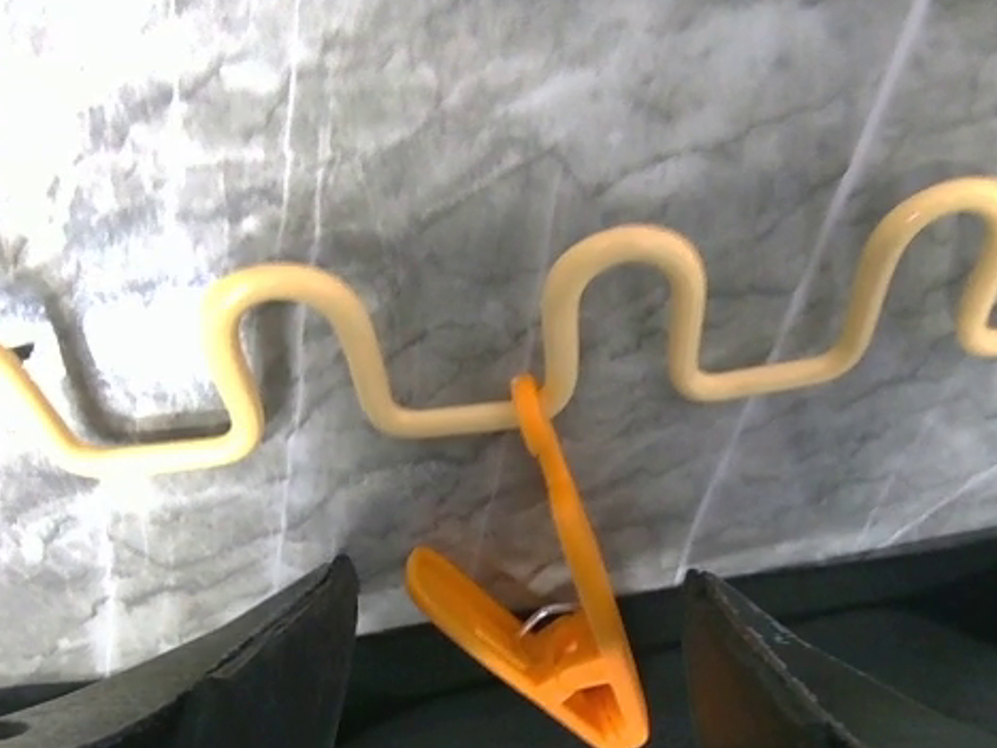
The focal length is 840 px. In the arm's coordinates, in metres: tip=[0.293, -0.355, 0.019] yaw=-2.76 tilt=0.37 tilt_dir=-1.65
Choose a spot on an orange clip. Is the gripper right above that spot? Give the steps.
Orange clip: pixel (569, 665)
Where the gripper would land: (513, 560)
Gap right in the picture ≈ 0.008 m
Gap up in the picture ≈ -0.012 m
Picture right, in the arm's axes = (cos(yaw), sin(yaw)) = (cos(-2.76), sin(-2.76)) = (-0.928, -0.372)
Picture up, in the arm's axes = (-sin(yaw), cos(yaw)) = (0.372, -0.928)
Move = gap right · picture right + gap up · picture up = 0.008 · (-0.928, -0.372) + (-0.012) · (0.372, -0.928) = (-0.012, 0.008) m
Goal = tip + move = (0.293, -0.355) + (-0.012, 0.008) = (0.281, -0.347) m
Length of the move = √((-0.012)² + 0.008²) = 0.014 m
Lined up (within 0.02 m)? 0.014 < 0.02, so yes
